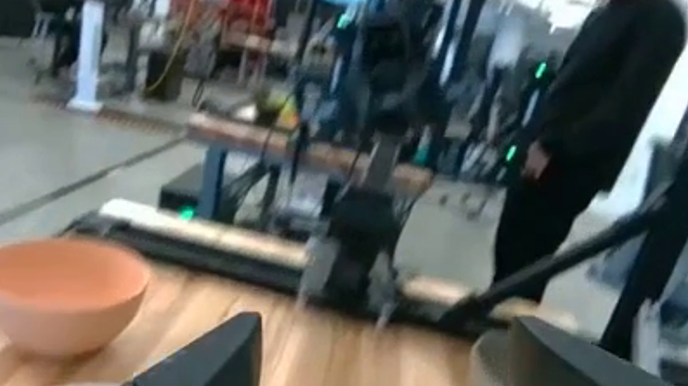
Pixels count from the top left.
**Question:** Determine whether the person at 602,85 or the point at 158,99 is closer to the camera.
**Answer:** the person at 602,85

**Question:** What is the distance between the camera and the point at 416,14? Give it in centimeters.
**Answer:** 54.3 cm

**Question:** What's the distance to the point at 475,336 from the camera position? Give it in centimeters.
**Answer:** 72.9 cm

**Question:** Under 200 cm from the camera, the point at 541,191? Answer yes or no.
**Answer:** yes

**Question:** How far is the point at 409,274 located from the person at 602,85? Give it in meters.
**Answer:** 0.955 m

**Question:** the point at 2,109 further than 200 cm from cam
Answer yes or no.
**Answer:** yes

